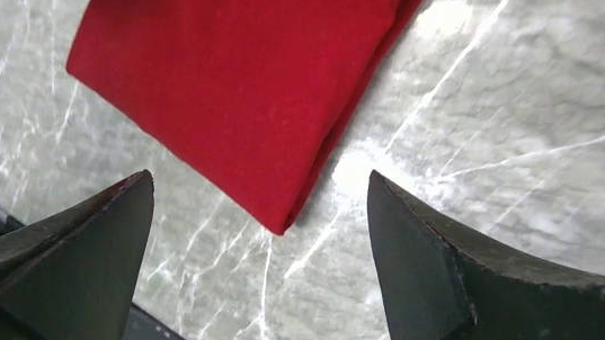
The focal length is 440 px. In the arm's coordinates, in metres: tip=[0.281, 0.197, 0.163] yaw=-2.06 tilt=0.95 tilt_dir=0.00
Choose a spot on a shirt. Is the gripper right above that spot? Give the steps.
Shirt: pixel (255, 30)
Spot straight below the gripper: (400, 143)
Offset right in the picture ≈ -0.093 m
Offset up in the picture ≈ 0.073 m
Picture right, in the arm's axes = (cos(yaw), sin(yaw)) = (cos(-2.06), sin(-2.06)) = (-0.470, -0.883)
Picture up, in the arm's axes = (-sin(yaw), cos(yaw)) = (0.883, -0.470)
Move = offset right * picture right + offset up * picture up = -0.093 * (-0.470, -0.883) + 0.073 * (0.883, -0.470) = (0.108, 0.048) m
New position = tip + move = (0.281, 0.197) + (0.108, 0.048) = (0.389, 0.245) m
Length of the move = sqrt(0.108^2 + 0.048^2) = 0.118 m
Lined up (within 0.02 m)? 0.118 >= 0.02, so no
